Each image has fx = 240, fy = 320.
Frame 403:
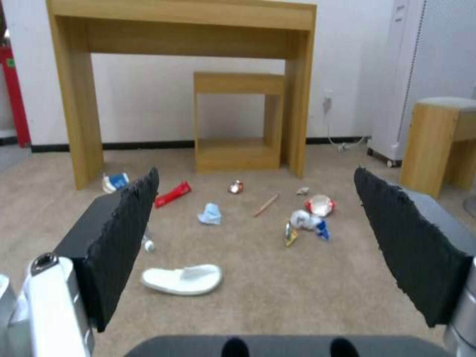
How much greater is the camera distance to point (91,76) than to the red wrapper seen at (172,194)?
Approximately 25 cm.

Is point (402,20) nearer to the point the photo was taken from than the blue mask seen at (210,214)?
No

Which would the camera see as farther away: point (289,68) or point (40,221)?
Point (289,68), I'd say.

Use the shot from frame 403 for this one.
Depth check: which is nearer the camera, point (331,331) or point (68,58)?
Point (331,331), it seems.

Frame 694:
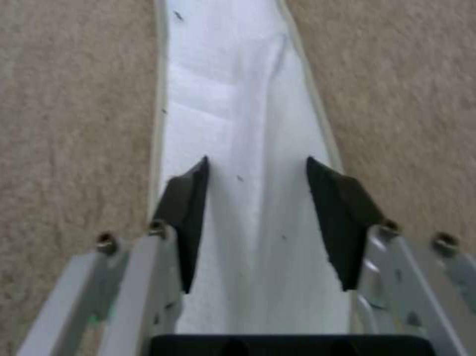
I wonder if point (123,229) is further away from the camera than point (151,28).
No

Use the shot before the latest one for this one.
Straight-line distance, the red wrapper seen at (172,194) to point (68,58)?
I'd say 75 cm.

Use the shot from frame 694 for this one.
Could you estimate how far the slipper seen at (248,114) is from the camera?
Estimated at 13 cm.

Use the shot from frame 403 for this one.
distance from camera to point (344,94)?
I'd say 216 cm.

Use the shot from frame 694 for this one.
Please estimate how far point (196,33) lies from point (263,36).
About 4 cm apart.

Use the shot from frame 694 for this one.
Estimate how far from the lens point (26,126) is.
14 cm, roughly.

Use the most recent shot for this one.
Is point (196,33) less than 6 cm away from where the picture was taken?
No

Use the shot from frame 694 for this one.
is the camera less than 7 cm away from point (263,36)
No

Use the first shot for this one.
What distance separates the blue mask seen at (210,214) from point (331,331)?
Best guess: 61 cm.

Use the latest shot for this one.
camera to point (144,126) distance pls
Close to 14 cm.

